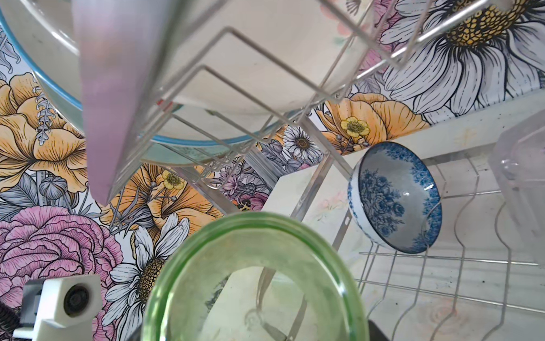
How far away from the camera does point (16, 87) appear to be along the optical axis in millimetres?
589

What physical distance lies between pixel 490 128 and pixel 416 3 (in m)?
0.203

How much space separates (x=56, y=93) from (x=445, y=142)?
51.1 centimetres

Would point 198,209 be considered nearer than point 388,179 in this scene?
No

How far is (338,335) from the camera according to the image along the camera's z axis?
0.069 metres

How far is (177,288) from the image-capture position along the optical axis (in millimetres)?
76

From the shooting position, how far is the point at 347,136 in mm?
676

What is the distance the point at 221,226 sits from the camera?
0.085 metres

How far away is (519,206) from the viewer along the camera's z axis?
191 millimetres

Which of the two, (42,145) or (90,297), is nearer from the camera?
(90,297)

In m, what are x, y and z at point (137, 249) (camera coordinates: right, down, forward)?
(-0.344, 0.189, 0.664)

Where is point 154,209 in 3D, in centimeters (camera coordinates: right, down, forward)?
(-31.7, 9.7, 70.5)

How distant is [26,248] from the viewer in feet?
1.786

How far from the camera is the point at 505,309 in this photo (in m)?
0.262

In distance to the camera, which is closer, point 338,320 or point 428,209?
point 338,320

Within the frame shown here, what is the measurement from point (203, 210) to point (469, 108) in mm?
648

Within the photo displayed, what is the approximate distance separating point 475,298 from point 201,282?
31.6 centimetres
